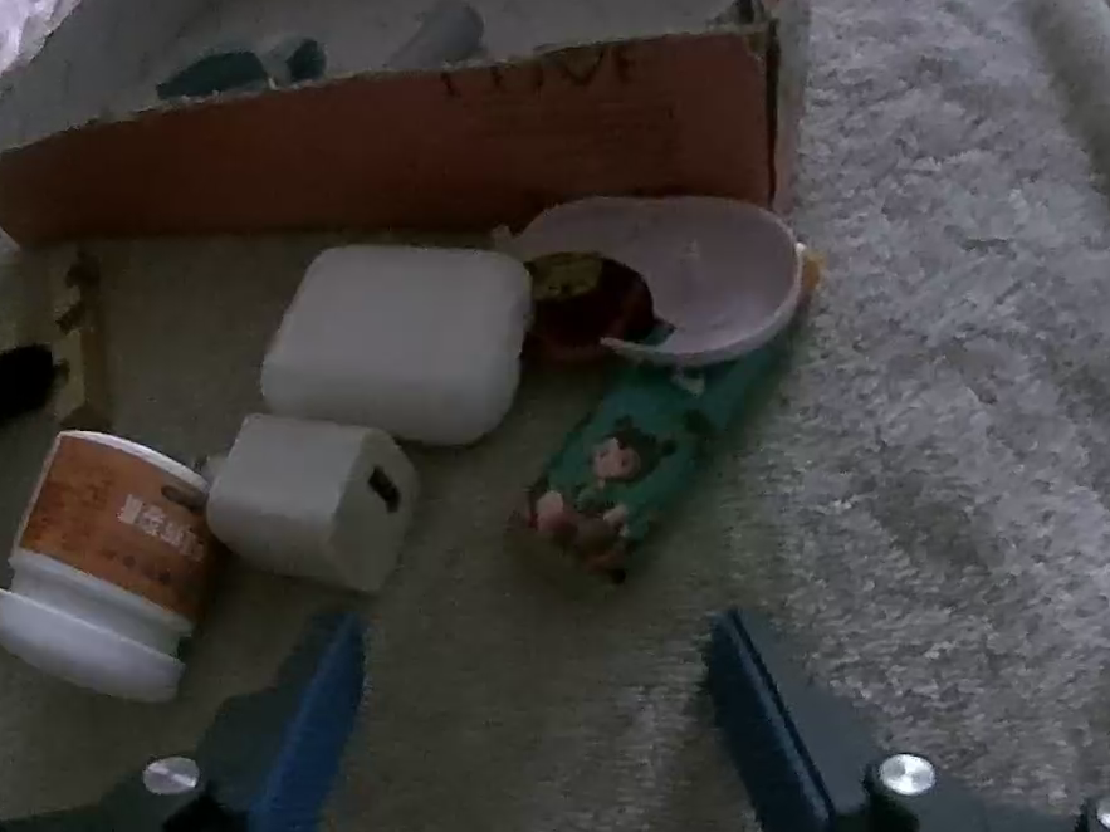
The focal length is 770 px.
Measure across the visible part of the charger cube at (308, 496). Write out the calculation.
Physical size ~ 4.0 cm
Edges: (209, 470), (410, 524)
Apparent size = sqrt((410 - 209)**2 + (524 - 470)**2) = 208 px
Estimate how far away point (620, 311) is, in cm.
14.6
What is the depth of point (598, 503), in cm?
12.9
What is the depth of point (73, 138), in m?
0.183
